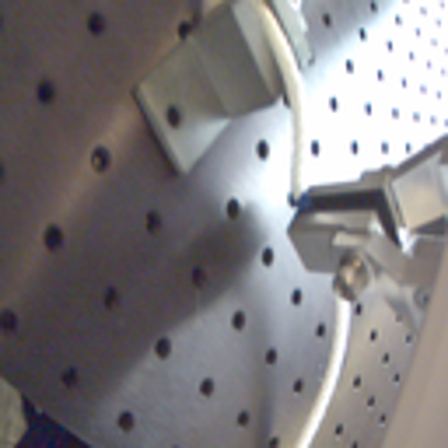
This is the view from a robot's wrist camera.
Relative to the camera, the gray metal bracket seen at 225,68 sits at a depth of 124mm.
